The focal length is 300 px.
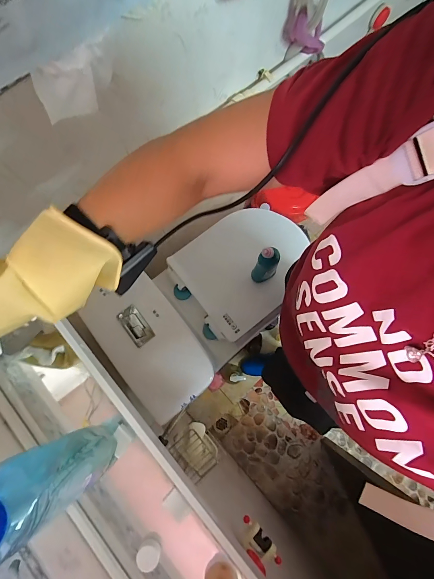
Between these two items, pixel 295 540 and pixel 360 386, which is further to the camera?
pixel 295 540

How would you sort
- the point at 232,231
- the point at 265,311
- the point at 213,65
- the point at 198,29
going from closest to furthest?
1. the point at 198,29
2. the point at 213,65
3. the point at 232,231
4. the point at 265,311

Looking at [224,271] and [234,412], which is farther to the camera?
[234,412]

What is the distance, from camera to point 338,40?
899 mm

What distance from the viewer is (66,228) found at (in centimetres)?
27.7

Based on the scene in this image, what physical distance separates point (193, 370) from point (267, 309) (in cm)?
57.0

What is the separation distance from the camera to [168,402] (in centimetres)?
60.2

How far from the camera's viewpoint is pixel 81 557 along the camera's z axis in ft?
1.081

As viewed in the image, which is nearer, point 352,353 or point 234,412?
point 352,353

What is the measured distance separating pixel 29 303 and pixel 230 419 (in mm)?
1328

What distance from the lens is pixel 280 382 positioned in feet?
4.393

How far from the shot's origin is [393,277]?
227 millimetres

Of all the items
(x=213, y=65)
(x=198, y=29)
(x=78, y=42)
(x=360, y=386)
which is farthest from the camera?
(x=213, y=65)

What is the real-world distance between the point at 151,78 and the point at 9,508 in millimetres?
645

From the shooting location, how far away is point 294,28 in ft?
2.265

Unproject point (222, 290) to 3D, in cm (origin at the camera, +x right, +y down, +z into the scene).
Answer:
(1.9, 0.4, 110.8)

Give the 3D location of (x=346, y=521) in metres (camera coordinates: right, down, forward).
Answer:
(0.577, 1.037, 1.332)

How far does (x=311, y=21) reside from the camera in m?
0.699

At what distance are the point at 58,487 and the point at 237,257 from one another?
0.884 meters

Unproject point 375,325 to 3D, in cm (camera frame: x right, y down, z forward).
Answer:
(14.0, 3.1, 26.3)

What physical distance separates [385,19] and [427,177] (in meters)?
1.265

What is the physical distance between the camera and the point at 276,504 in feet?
4.337

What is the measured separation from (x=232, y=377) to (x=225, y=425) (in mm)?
428
